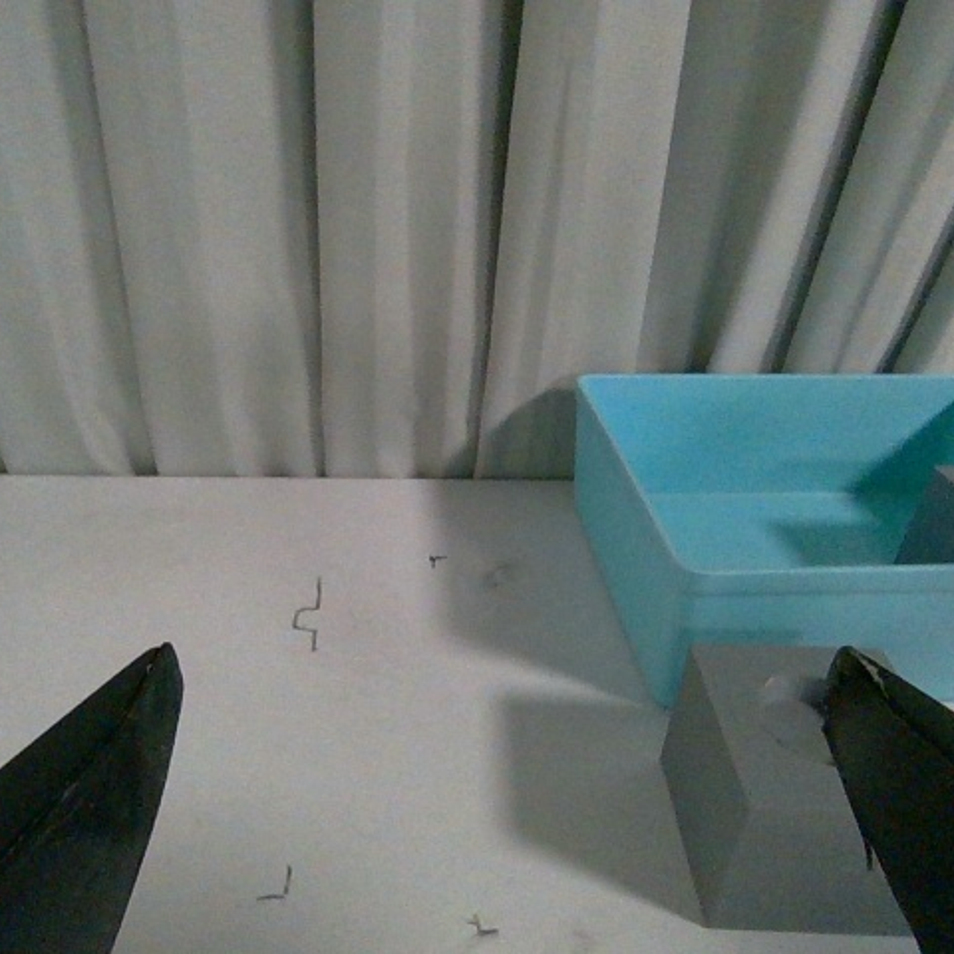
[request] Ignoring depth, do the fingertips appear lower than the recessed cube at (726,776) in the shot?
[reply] No.
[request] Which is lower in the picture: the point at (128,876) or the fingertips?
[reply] The point at (128,876).
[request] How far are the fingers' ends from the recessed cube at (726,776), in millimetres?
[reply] Roughly 258 mm.
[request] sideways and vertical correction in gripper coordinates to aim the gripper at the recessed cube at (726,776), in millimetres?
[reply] Right: 115 mm, down: 186 mm.
